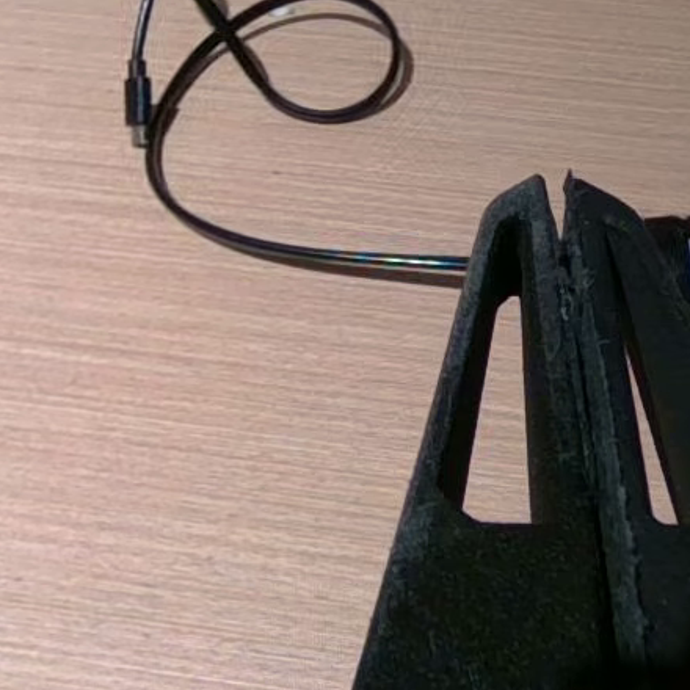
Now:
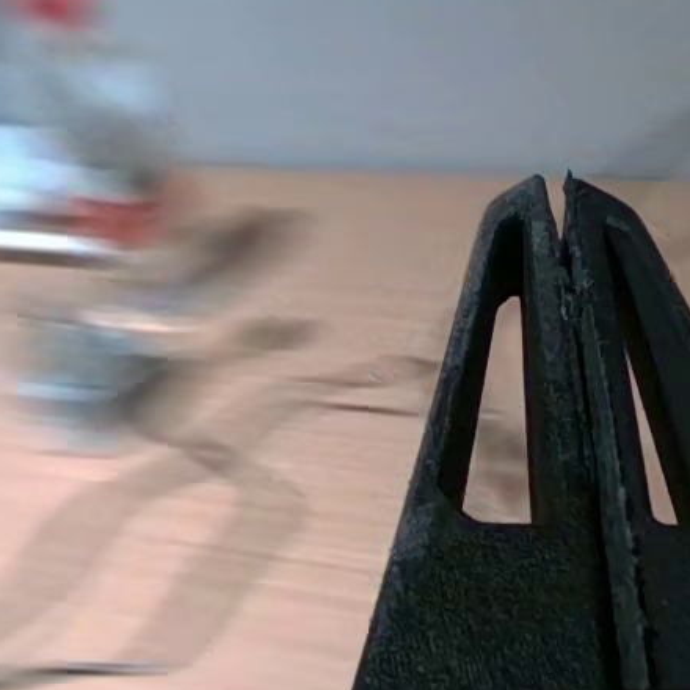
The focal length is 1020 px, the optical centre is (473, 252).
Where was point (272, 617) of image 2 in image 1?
out of view
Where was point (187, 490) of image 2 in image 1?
out of view
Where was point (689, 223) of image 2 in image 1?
out of view
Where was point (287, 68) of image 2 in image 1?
out of view
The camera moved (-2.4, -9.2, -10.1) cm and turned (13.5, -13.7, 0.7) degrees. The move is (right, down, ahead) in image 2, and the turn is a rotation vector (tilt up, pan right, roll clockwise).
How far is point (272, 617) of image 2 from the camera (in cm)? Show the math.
Match in image 1: out of view, so can't triangulate
Estimated depth ≈ 44.3 cm
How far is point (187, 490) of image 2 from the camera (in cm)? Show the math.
Match in image 1: out of view, so can't triangulate
Estimated depth ≈ 51.3 cm
